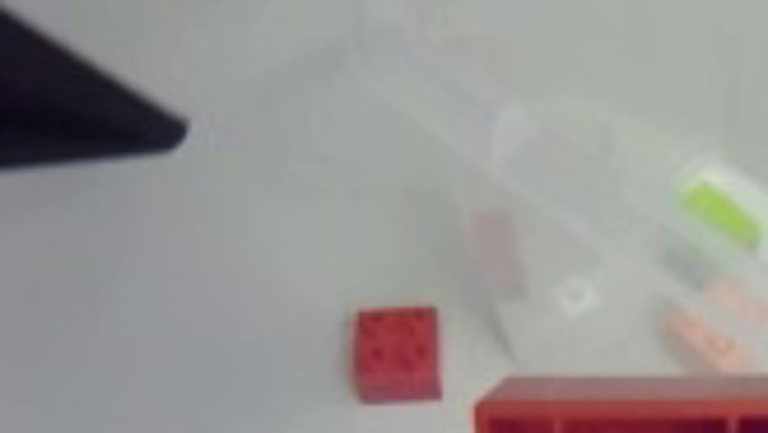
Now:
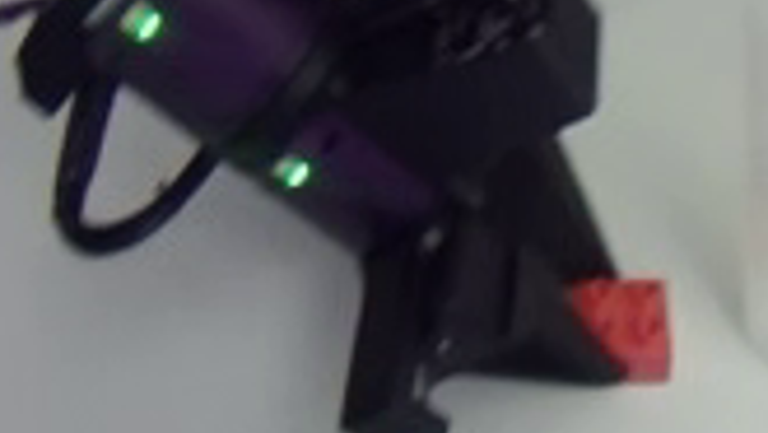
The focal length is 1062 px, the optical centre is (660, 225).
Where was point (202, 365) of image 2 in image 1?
[47, 412]
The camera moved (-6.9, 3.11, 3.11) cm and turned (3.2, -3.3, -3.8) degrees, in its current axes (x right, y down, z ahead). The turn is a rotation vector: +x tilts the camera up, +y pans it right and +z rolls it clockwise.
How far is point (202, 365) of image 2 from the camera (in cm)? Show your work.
In image 1: (47, 412)
Lens distortion: too large to triangulate
Depth ≈ 35.5 cm
